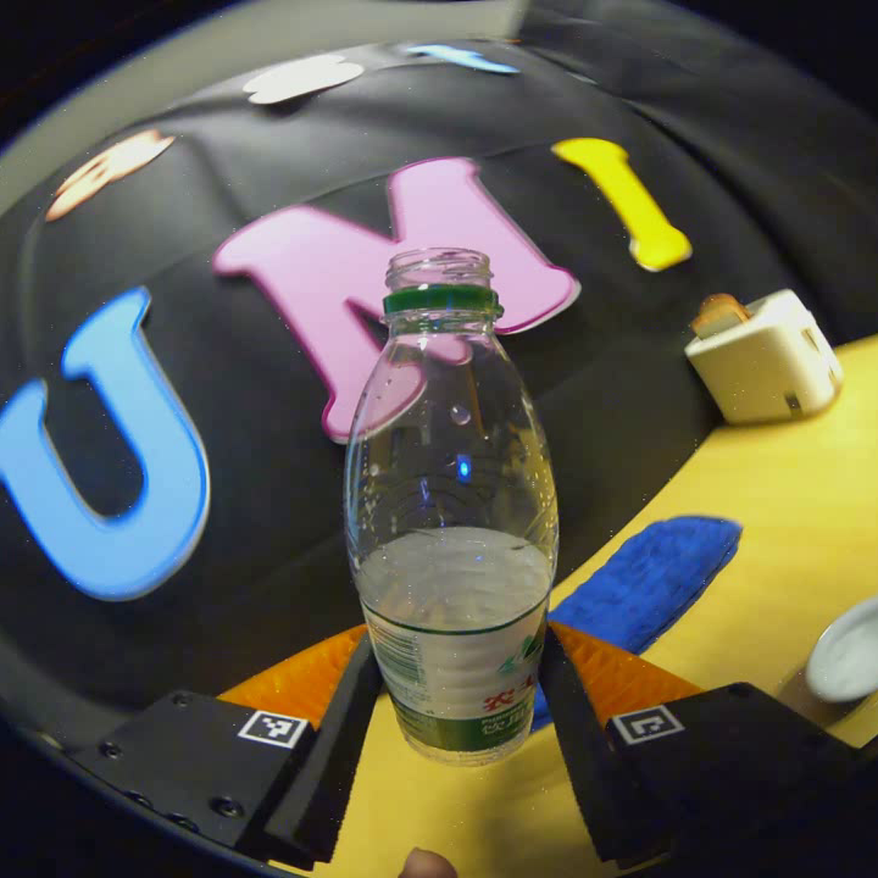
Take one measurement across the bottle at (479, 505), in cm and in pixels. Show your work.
Real span ≈ 5.3 cm
Opposite edges: (346, 511), (555, 503)
Span in the image = √((555 - 346)² + (511 - 503)²) = 209 px
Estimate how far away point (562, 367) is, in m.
0.46
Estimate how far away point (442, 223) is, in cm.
41.1
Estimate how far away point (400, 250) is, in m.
0.40
